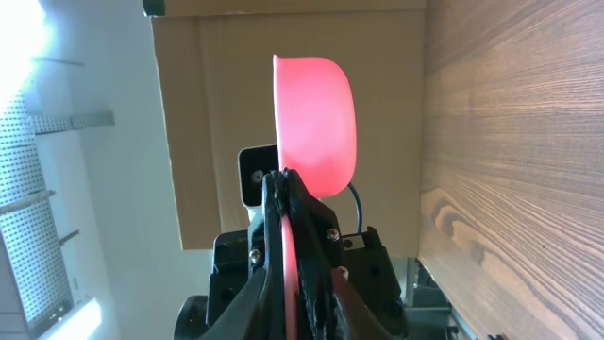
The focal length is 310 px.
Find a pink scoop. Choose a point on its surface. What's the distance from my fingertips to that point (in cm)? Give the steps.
Where the fingertips would meet: pixel (298, 282), depth: about 9.5 cm
Pink scoop: pixel (315, 126), depth: about 12.9 cm
Forward = object depth - fingertip depth = 12.9 - 9.5 = 3.4 cm
Right of the fingertips: about 0.7 cm
Down from the fingertips: about -5.3 cm
Total distance = sqrt(forward^2 + right^2 + down^2) = sqrt(3.4^2 + 0.7^2 + (-5.3)^2) = 6.3 cm
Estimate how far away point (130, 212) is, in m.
2.406
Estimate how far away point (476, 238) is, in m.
0.559
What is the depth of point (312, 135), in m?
0.128
